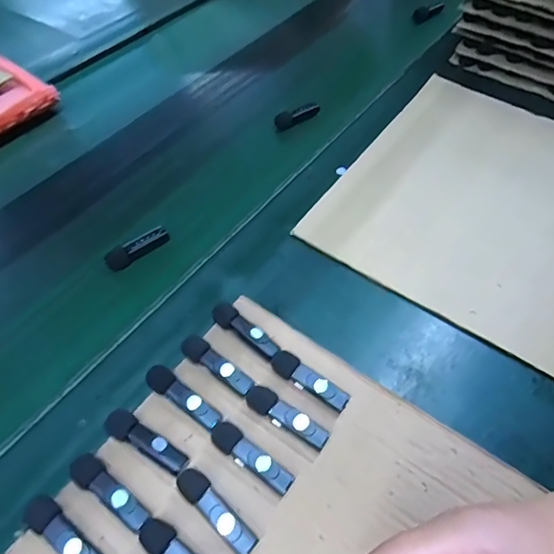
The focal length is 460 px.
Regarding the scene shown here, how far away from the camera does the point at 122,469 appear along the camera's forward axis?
323 millimetres

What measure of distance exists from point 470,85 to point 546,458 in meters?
0.492

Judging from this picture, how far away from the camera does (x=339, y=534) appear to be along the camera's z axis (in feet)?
0.991

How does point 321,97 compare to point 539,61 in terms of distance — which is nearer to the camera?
point 539,61

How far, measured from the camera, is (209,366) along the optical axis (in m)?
0.357

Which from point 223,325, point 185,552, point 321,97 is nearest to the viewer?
point 185,552

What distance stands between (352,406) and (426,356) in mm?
94

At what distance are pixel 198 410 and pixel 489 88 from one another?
0.566 m

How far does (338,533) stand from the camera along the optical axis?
11.90 inches

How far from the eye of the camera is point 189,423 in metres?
0.344

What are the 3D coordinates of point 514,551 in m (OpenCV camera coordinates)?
(0.092, 0.106, 0.178)

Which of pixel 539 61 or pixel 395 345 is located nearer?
pixel 395 345

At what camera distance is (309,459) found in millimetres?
331

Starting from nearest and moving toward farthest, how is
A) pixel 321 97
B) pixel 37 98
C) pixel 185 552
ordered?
1. pixel 185 552
2. pixel 37 98
3. pixel 321 97

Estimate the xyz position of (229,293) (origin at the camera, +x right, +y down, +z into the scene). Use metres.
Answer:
(-0.045, 0.016, 0.439)

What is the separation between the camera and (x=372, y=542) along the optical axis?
30.0 centimetres

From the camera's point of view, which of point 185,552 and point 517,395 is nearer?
point 185,552

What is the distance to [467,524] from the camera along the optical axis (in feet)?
0.615

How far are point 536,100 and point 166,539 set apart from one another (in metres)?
0.645

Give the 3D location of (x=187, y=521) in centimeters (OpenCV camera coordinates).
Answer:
(-5.9, 16.2, 30.7)

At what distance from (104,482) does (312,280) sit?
0.241 metres

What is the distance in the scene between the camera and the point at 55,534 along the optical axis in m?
0.287

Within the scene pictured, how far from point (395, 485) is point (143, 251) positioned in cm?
31.6
